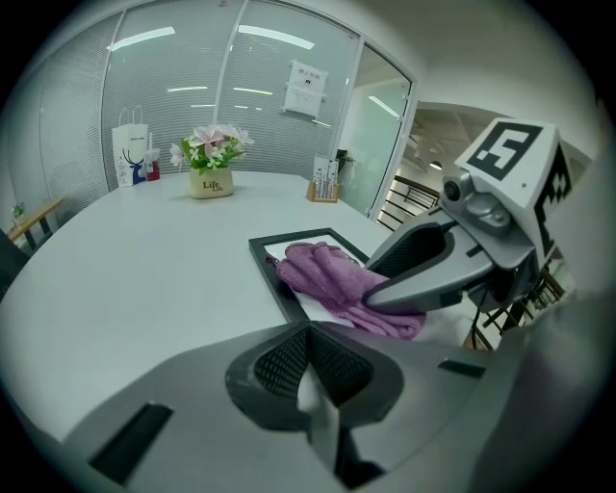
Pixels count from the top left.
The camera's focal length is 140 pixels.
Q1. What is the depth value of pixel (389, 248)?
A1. 13.4 cm

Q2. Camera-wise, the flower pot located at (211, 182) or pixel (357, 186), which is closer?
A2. the flower pot located at (211, 182)

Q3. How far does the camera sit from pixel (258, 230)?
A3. 24.0 cm

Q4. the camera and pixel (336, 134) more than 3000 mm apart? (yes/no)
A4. no

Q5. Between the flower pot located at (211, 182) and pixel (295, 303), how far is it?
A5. 36.8 cm

